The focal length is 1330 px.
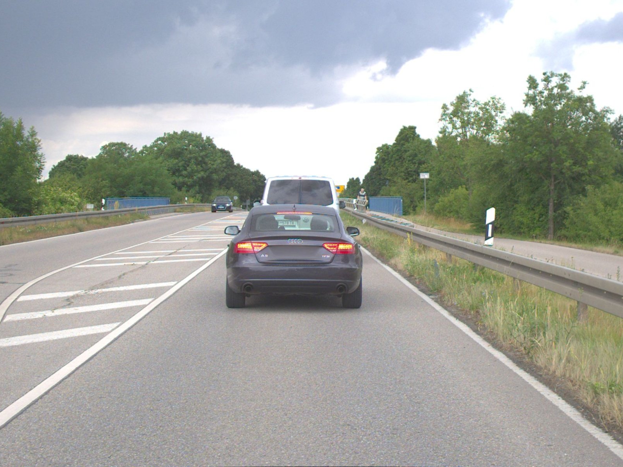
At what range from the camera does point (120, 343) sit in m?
13.6

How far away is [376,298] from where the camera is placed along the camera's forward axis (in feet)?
64.2

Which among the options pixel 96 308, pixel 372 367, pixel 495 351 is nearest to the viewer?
pixel 372 367

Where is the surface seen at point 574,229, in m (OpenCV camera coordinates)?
(8.64, -0.13, 43.79)

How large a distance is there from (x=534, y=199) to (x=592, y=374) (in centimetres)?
4099

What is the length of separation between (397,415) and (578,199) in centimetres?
3862

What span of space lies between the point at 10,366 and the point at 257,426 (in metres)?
3.79

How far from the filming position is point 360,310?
17.5 meters

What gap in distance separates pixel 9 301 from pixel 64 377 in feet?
25.8

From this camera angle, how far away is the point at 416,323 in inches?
622

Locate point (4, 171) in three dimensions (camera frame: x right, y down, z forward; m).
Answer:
(-14.01, -2.83, 60.99)

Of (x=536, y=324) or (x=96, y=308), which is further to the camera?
(x=96, y=308)

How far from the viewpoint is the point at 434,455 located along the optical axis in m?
7.88

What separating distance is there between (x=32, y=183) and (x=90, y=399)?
52.3 metres

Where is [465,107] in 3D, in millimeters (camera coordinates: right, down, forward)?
(7112, -5812, 61737)

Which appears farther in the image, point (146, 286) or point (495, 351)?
point (146, 286)

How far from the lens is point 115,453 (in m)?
7.90

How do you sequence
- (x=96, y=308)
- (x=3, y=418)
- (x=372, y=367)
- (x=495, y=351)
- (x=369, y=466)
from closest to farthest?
(x=369, y=466) < (x=3, y=418) < (x=372, y=367) < (x=495, y=351) < (x=96, y=308)

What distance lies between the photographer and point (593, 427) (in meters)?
8.77

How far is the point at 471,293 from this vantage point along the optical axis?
722 inches

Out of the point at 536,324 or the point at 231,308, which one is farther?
the point at 231,308

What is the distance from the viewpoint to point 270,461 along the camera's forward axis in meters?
7.64

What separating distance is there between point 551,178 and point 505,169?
9.95 ft
